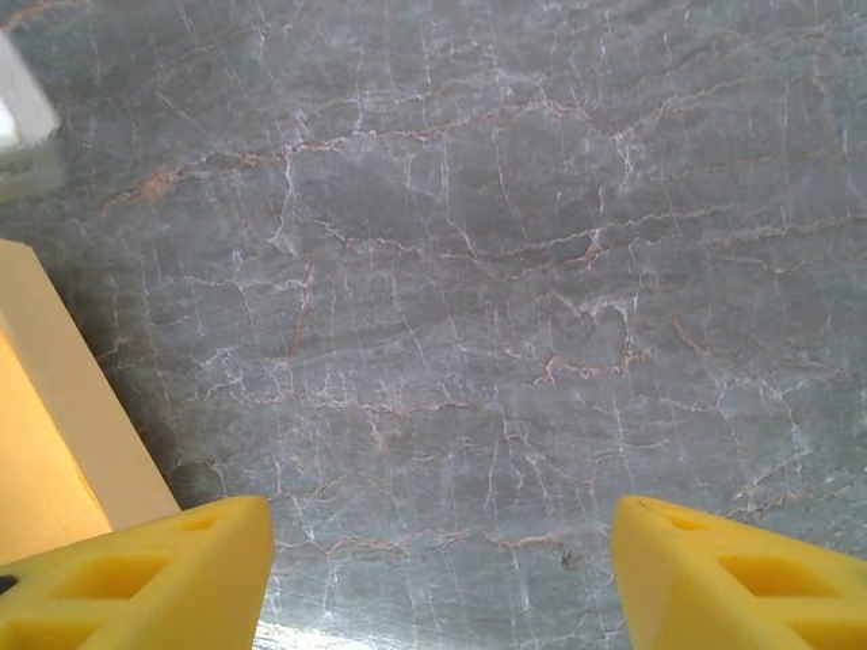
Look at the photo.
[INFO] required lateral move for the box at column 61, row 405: left
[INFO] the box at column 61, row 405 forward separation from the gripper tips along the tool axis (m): 0.090
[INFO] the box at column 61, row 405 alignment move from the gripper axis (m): 0.138 left, 0.039 down
